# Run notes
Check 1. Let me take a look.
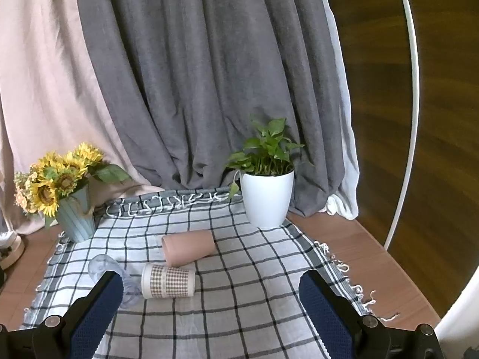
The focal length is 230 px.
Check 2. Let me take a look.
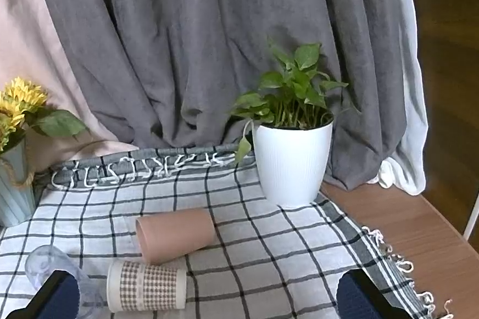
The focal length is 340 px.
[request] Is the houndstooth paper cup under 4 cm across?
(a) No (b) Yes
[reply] a
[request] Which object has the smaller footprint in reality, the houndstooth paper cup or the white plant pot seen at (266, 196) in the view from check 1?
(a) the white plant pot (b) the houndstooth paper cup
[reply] b
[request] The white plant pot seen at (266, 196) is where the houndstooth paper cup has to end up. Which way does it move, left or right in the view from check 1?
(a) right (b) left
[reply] a
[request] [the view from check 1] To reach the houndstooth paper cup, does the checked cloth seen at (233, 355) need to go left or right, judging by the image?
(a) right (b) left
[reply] b
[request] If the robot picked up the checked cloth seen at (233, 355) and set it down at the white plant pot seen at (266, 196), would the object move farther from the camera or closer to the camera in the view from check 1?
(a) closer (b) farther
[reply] b
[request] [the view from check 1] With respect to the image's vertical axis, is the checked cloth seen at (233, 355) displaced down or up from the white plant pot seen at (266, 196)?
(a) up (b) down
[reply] b
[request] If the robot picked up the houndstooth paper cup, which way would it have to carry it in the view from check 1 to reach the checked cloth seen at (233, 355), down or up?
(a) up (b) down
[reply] b
